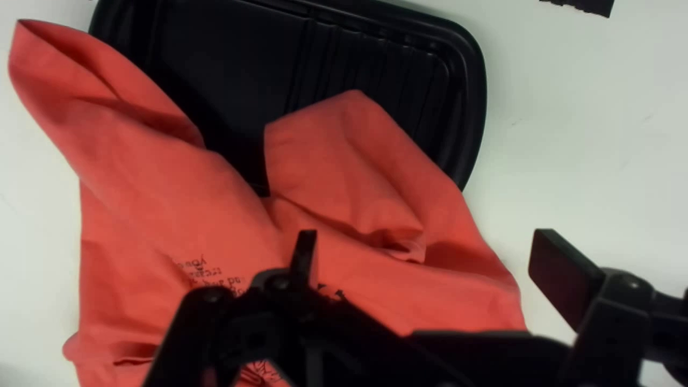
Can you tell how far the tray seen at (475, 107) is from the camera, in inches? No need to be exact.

10in

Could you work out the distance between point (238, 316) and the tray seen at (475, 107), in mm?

203mm

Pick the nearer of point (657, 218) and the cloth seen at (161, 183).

The cloth seen at (161, 183)

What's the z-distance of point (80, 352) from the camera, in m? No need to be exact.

0.29m

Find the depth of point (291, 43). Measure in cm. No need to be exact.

27cm

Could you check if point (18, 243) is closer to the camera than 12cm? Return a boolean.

False

